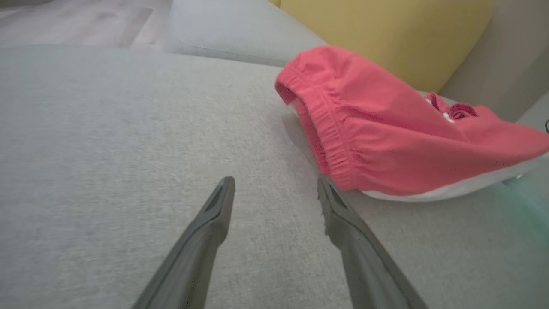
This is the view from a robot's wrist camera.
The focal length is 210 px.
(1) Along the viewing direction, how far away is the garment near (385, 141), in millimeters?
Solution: 142 mm
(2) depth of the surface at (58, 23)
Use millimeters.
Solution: 1141 mm
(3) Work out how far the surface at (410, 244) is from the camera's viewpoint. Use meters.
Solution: 0.166 m
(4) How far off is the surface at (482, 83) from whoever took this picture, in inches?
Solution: 24.7 in
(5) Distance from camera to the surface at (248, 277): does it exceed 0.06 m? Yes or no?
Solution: Yes
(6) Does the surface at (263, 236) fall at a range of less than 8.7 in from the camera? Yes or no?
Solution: Yes
